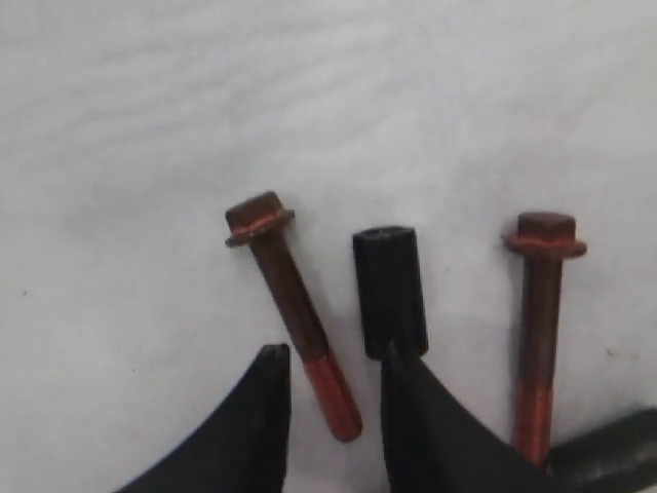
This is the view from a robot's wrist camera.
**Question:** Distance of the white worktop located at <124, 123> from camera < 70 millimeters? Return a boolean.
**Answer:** False

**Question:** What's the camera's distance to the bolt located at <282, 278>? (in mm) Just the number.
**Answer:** 137

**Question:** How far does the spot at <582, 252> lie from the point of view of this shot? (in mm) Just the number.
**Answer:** 131

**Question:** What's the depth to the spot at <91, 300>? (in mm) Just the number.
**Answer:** 146

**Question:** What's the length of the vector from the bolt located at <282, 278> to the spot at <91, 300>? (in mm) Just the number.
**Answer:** 57

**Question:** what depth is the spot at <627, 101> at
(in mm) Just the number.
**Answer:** 130

